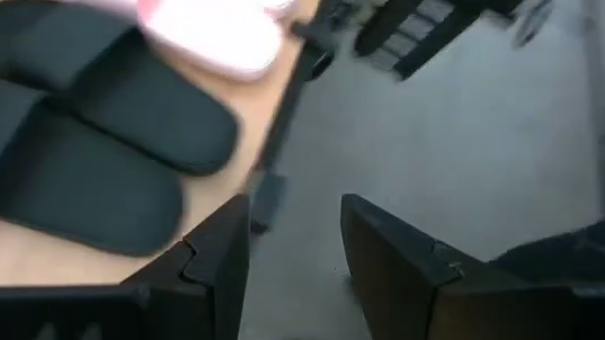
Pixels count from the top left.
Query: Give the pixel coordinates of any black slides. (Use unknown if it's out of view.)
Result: (x=72, y=136)
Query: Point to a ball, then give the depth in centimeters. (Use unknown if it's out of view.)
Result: unknown
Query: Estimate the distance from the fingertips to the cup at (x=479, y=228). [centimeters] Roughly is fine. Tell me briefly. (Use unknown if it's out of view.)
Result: unknown
